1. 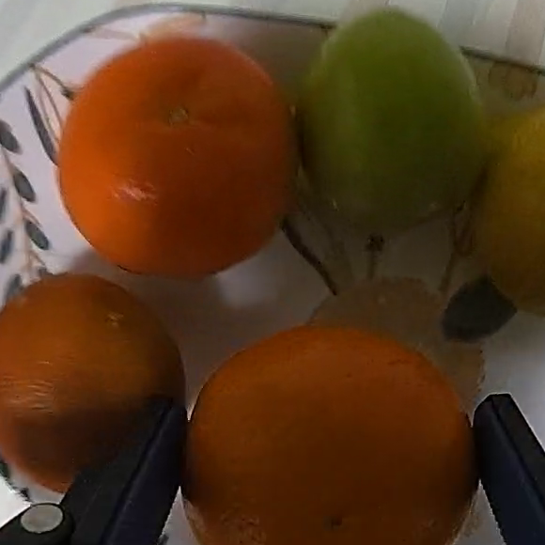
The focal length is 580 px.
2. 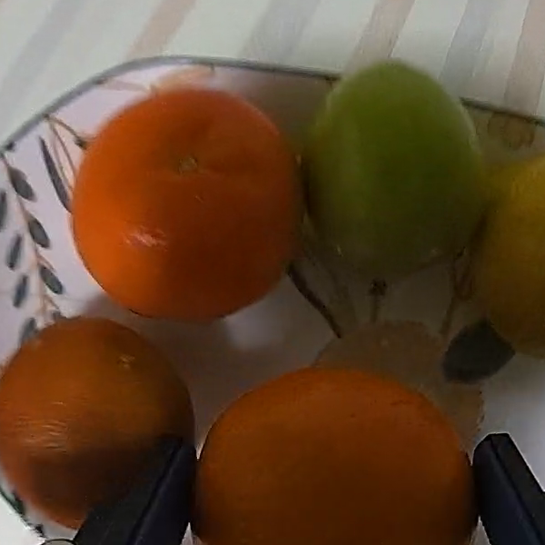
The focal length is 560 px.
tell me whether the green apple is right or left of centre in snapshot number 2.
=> right
